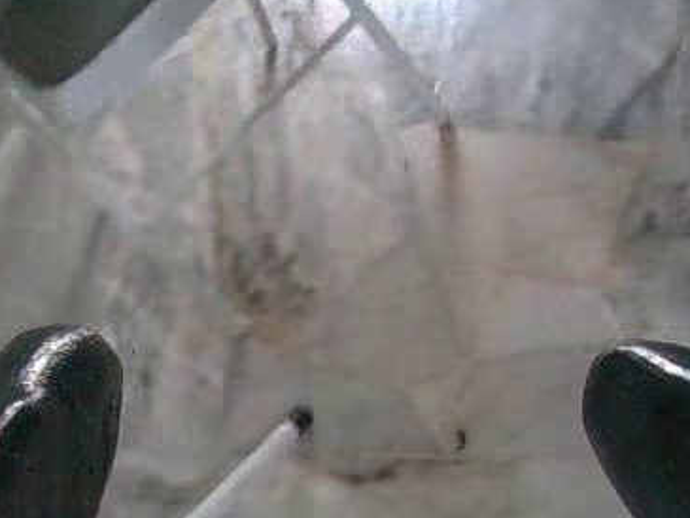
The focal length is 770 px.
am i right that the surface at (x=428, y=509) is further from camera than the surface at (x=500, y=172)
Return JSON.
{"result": false}
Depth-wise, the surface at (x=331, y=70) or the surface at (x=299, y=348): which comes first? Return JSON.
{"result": "surface at (x=299, y=348)"}
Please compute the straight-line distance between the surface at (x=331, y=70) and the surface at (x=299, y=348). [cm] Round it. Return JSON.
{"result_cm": 49}
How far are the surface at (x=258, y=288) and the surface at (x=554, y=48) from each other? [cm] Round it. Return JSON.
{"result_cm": 52}
